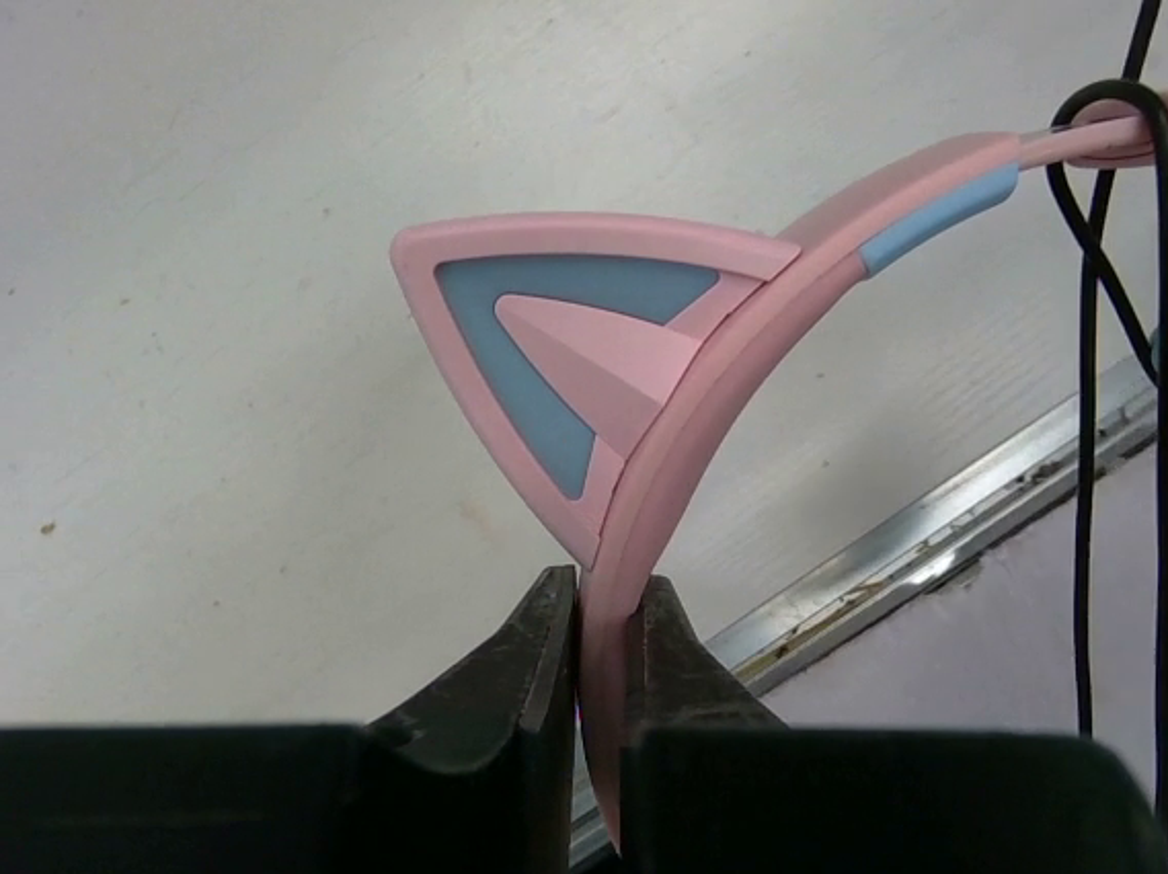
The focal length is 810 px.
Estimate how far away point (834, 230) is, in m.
0.104
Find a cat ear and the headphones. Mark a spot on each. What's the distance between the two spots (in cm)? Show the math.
Cat ear: at (563, 323), depth ≈ 10.7 cm
Headphones: at (604, 343), depth ≈ 10.8 cm
Gap across the image ≈ 0.6 cm
Depth gap = 10.8 - 10.7 = 0.1 cm
Straight-line distance = √(gap across the image² + depth gap²) = √(0.6² + 0.1²) = 0.6 cm
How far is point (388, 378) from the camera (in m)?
0.344
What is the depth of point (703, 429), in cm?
11.2
